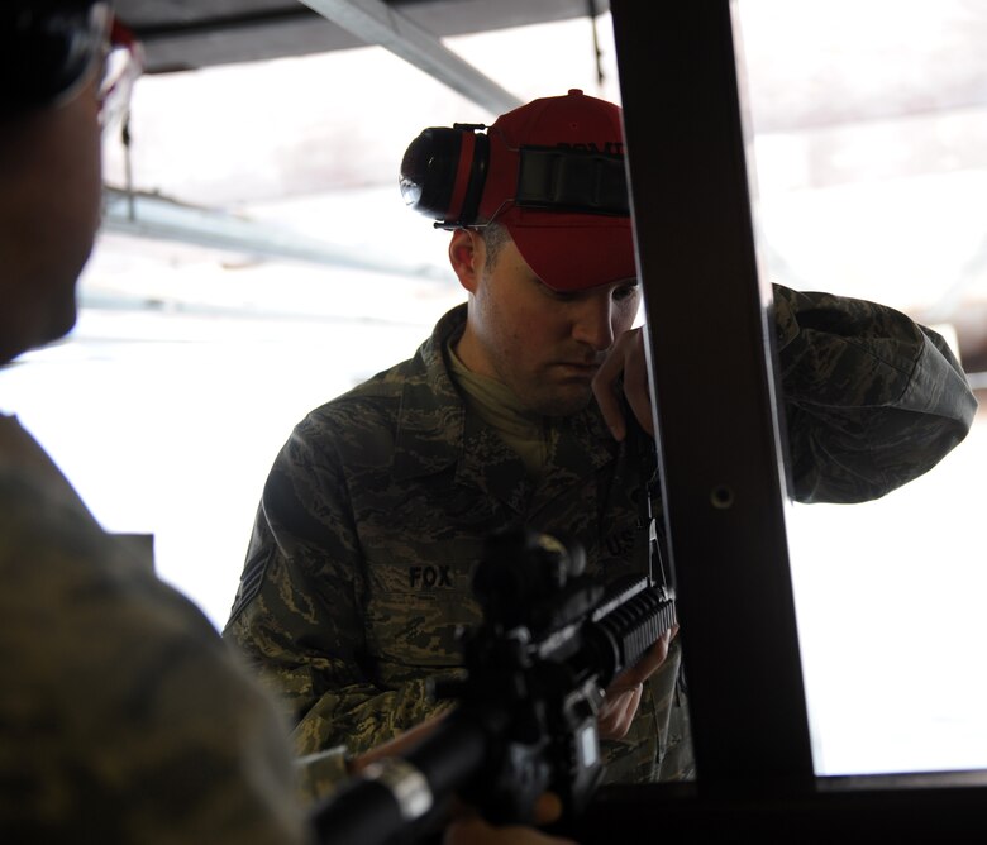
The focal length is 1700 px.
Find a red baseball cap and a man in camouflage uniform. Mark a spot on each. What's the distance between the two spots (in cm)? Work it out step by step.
Red baseball cap: at (564, 177), depth ≈ 191.7 cm
Man in camouflage uniform: at (533, 440), depth ≈ 203.2 cm
Difference across the image ≈ 30.0 cm
Depth difference = 203.2 − 191.7 = 11.5 cm
Distance = √(difference across the image² + depth difference²) = √(30.0² + 11.5²) = 32.1 cm
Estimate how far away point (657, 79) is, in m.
1.38
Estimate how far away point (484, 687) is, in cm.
123.1
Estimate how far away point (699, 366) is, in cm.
138.1
